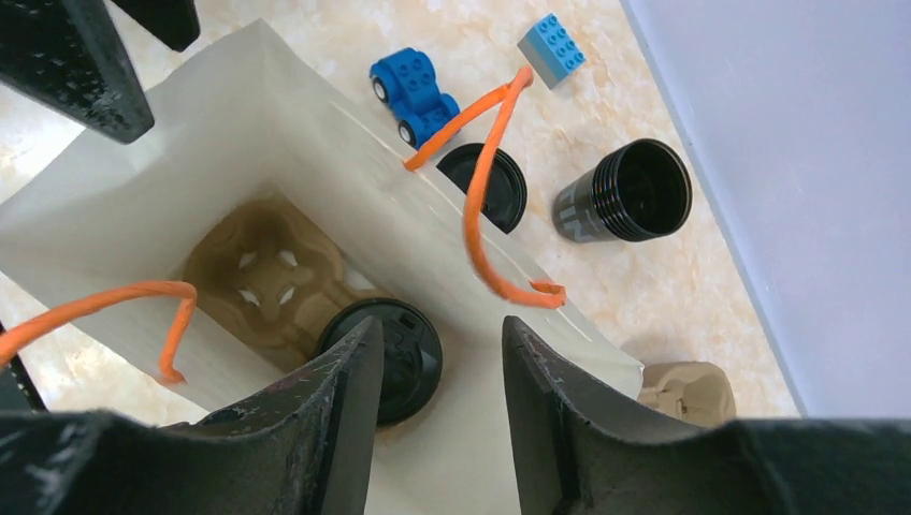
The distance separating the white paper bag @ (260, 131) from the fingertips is 0.15 m.
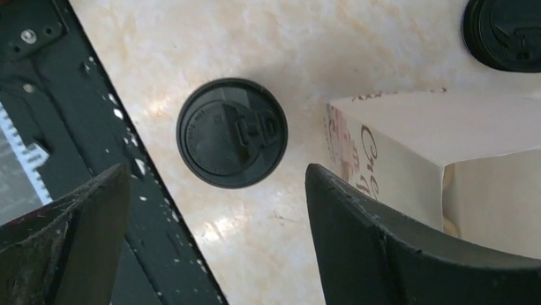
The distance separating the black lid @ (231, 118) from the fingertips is 0.15 m.
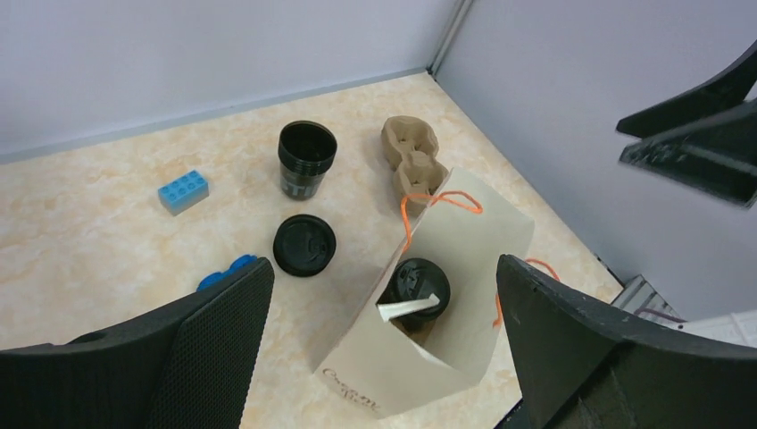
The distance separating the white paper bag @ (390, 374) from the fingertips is 0.27 m.
